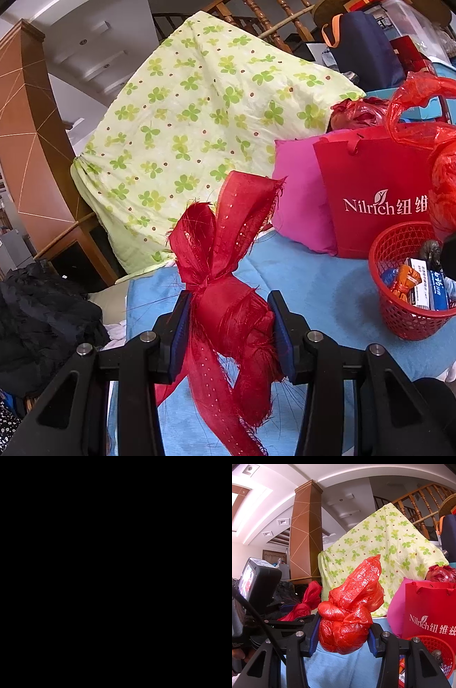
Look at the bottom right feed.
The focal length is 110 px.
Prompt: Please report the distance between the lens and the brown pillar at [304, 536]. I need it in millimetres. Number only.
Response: 1301

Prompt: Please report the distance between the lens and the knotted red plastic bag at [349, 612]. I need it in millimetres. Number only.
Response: 94

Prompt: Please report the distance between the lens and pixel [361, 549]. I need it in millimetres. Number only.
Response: 1259

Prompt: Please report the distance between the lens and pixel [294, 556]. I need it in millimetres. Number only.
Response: 1360

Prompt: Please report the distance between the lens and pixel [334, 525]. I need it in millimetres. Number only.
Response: 3547

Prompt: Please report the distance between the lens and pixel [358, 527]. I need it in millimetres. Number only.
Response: 1306

